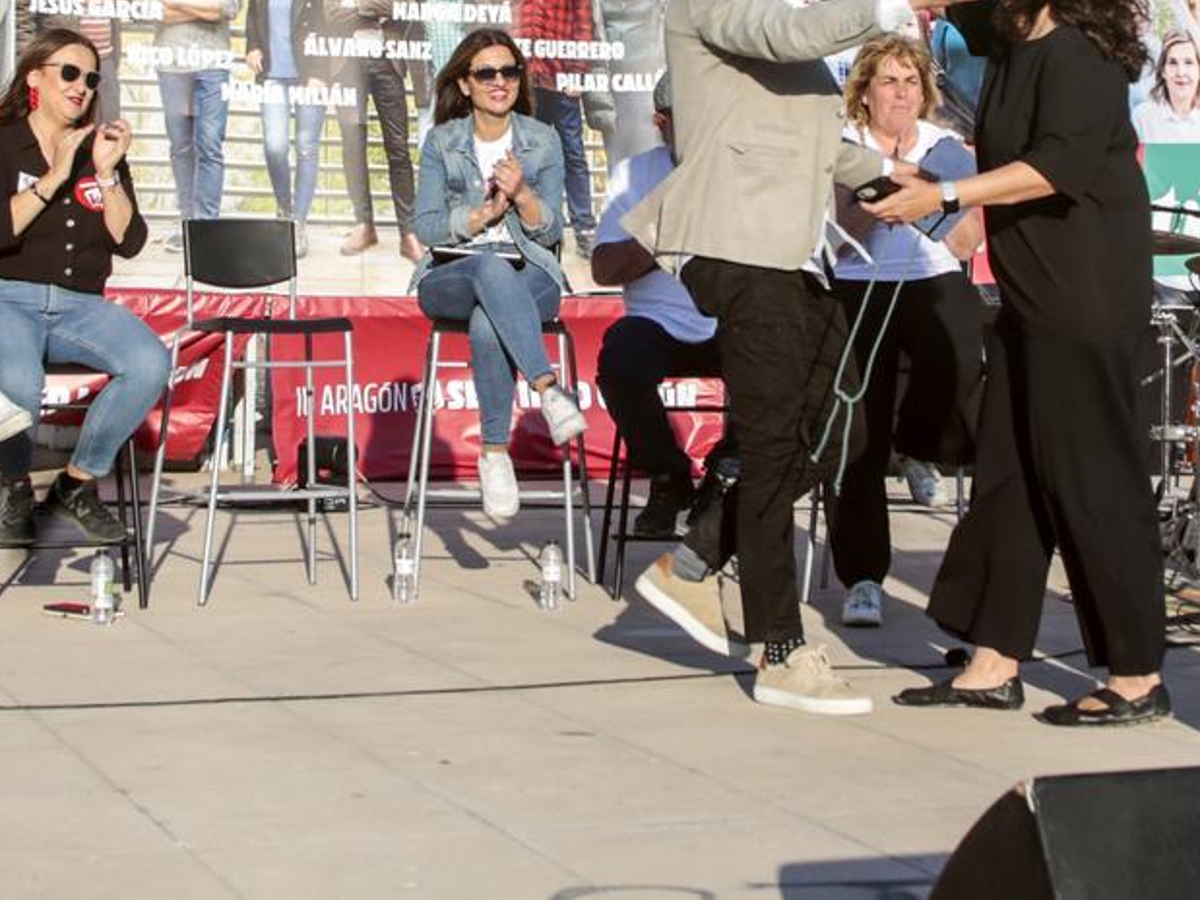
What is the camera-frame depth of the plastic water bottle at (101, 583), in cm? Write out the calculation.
Edges: (103, 551), (103, 623)
Real size parallel to the image plane ≈ 20.4 cm
Size in the image = 623 − 551 = 72 px
Focal length ≈ 2420 px
Depth = focal length × real size / size in the image = 2420 × 20.4 / 72 = 685.7 cm
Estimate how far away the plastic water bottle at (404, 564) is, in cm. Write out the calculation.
Edges: (406, 534), (402, 601)
Real size parallel to the image plane ≈ 20.6 cm
Size in the image = √((406 − 402)² + (601 − 534)²) = 67 px
Depth = focal length × real size / size in the image = 2420 × 20.6 / 67 = 744.1 cm
